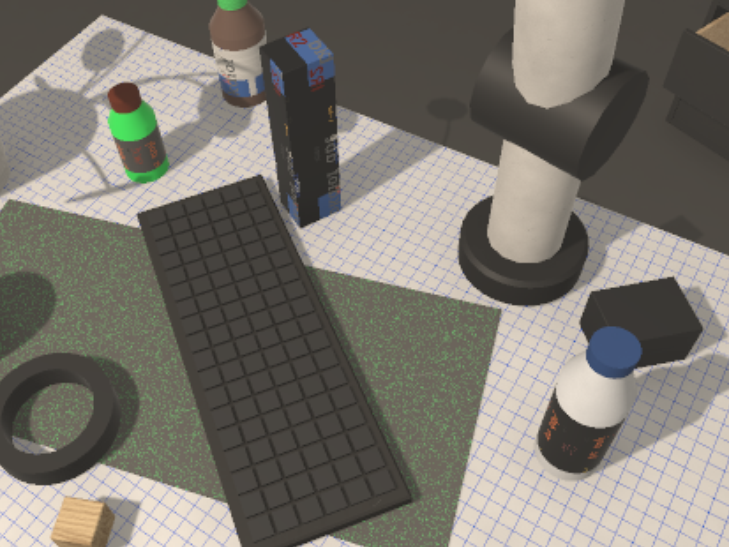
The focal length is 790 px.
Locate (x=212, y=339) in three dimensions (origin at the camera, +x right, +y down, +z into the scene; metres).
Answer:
(-0.129, 0.056, 0.668)

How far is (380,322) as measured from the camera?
698 millimetres

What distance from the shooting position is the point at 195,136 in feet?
2.758

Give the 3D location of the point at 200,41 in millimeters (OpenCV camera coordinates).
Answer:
(-465, -658, 2215)

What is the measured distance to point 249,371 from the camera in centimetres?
64.9

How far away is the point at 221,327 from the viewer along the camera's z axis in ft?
2.215

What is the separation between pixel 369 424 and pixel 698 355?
277mm

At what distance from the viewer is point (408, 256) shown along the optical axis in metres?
0.741

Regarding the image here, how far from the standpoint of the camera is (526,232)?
2.161 ft

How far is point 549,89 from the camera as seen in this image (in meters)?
0.533

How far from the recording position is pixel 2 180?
79.4 centimetres

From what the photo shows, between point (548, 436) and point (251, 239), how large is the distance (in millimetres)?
315

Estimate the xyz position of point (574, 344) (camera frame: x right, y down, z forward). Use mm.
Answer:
(174, 60, 684)

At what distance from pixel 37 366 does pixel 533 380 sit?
412mm

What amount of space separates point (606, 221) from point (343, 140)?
27.1 cm

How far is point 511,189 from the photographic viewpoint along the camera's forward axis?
63.4 centimetres
